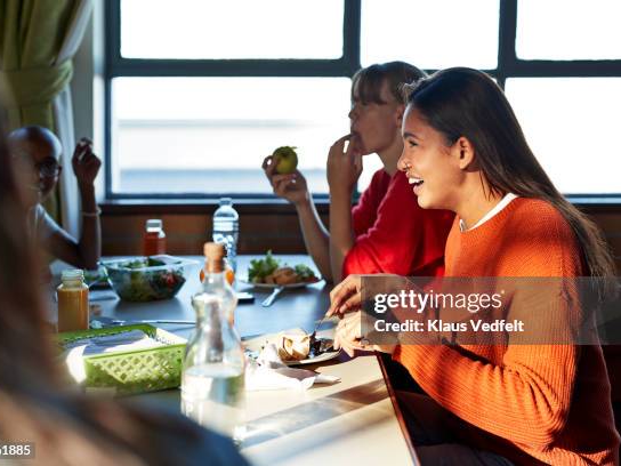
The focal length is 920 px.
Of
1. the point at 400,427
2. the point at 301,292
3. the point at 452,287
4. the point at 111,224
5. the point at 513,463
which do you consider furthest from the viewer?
the point at 111,224

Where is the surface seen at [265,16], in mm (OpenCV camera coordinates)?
(-190, -912, 3892)

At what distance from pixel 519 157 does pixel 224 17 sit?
2508 millimetres

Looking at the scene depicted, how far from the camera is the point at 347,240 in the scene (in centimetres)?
246

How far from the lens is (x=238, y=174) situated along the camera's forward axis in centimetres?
439

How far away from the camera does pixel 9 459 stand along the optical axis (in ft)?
1.51

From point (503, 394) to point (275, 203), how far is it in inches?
96.7

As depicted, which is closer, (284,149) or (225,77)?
(284,149)

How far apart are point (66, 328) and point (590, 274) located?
0.91 meters

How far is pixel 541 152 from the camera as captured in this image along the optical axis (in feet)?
13.7

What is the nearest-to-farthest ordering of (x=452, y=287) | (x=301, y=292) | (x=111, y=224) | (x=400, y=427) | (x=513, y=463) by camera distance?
(x=400, y=427) < (x=513, y=463) < (x=452, y=287) < (x=301, y=292) < (x=111, y=224)

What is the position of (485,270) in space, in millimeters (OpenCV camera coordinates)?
(305, 65, 1613)

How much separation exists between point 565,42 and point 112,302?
2.55m

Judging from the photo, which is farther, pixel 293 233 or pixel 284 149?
pixel 293 233

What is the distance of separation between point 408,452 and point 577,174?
3.19 metres

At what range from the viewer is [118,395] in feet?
4.39

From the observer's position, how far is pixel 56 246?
9.21 feet

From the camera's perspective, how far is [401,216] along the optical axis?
2288mm

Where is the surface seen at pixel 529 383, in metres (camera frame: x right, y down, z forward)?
(0.32, 0.22, 1.35)

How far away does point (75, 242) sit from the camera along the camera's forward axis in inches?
111

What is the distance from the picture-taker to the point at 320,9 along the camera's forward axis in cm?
385

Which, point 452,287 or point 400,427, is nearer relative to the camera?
point 400,427

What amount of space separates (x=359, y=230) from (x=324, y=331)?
1009 mm
